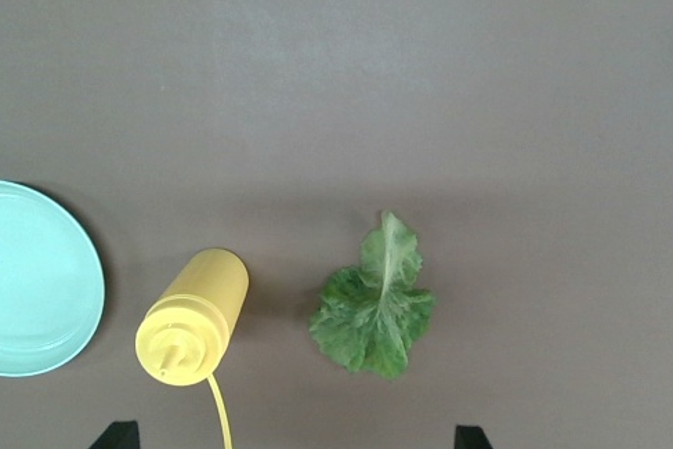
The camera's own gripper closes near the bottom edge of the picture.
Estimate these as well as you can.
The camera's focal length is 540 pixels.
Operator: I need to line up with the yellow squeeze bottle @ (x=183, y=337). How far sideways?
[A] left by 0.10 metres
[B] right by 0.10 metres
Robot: A
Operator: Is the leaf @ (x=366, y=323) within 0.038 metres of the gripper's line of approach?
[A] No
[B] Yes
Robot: A
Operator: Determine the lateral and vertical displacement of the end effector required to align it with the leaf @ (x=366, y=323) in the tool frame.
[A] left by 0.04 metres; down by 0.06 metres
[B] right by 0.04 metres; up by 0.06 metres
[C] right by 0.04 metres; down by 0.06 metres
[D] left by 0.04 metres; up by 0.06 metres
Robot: C
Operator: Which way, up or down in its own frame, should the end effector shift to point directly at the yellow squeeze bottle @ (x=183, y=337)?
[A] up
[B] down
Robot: B
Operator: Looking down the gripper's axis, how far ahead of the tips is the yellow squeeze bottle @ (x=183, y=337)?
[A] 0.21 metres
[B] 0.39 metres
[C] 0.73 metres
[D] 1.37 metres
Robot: A
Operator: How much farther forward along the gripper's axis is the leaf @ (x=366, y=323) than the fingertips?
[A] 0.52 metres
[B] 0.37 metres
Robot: B
